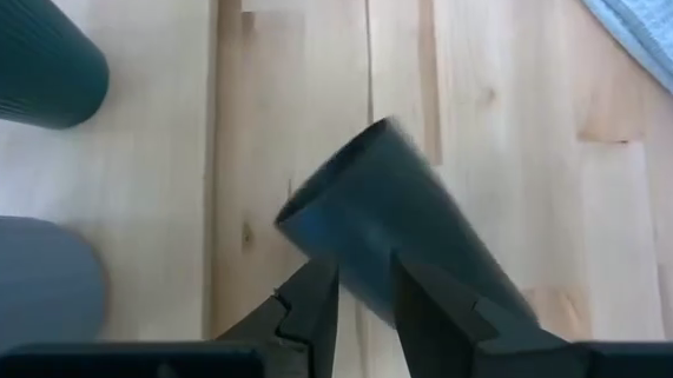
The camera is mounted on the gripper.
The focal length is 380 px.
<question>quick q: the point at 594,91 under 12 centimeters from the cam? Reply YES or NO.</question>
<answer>NO</answer>
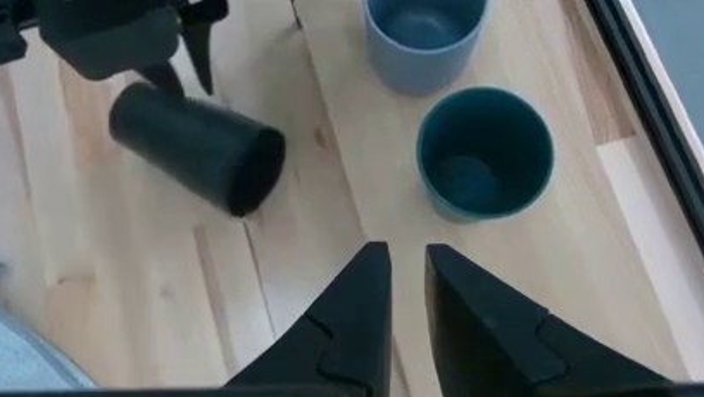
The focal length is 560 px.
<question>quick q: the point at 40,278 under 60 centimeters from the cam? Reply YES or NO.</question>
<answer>YES</answer>
